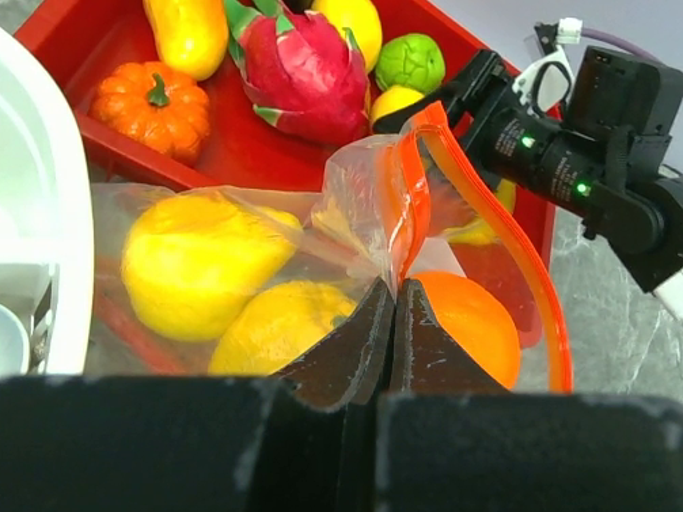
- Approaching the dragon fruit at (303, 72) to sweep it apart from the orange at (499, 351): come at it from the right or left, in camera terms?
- right
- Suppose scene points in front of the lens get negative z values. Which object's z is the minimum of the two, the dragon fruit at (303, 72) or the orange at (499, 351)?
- the dragon fruit
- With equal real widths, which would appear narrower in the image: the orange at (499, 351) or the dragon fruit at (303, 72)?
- the dragon fruit
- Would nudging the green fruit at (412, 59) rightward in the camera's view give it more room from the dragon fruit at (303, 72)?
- yes
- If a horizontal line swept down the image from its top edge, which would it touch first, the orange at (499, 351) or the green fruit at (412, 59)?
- the green fruit
